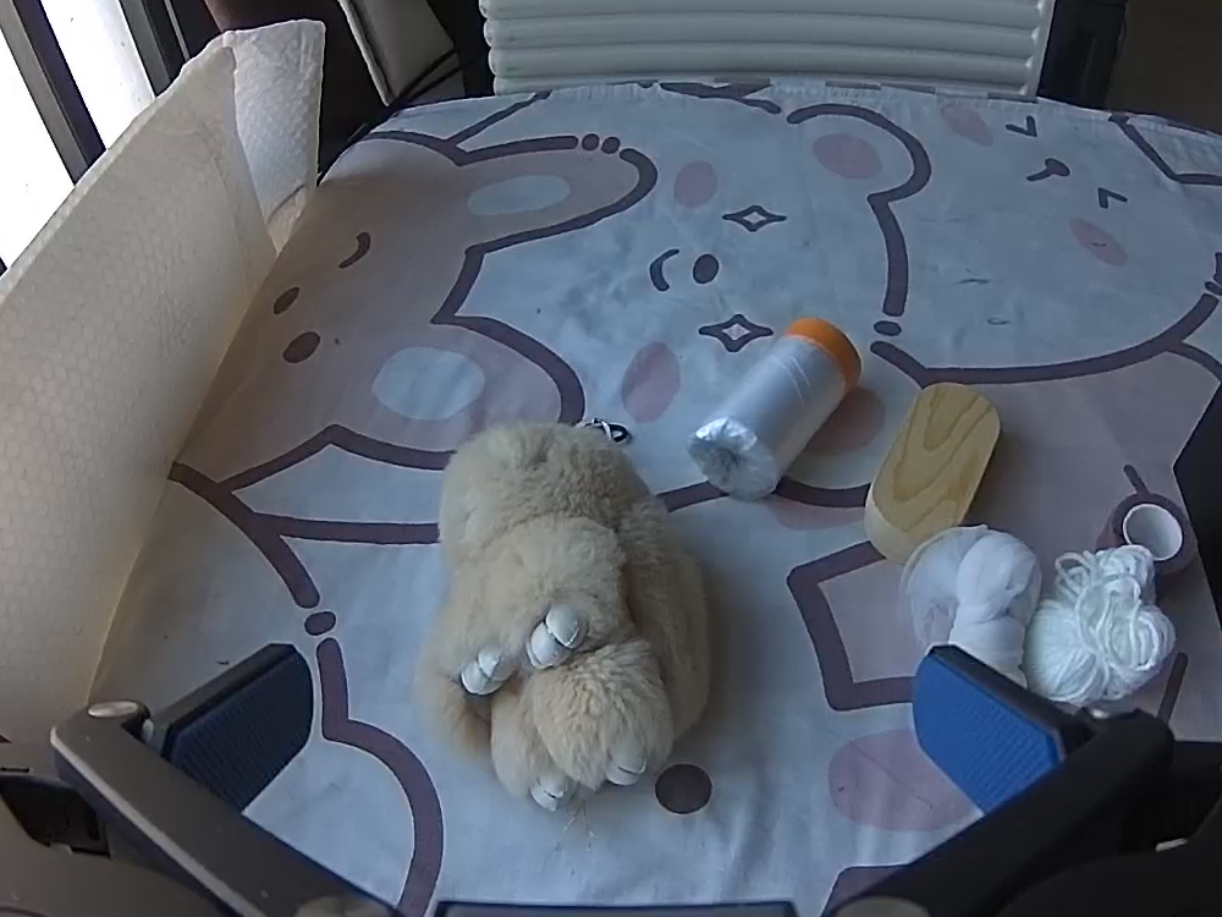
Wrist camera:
[request] To give the orange cap at [814, 329] more sideways clearance from the beige plush toy, which way should the orange cap at [814, 329] be slid in the image, right or left?
[reply] right
[request] Of the wooden block at [930, 473] and the beige plush toy, how many sit further right in the photo than the beige plush toy: one or none?
[reply] one
[request] Which side of the image, left or right, is nearer to the orange cap at [814, 329]?
[reply] right
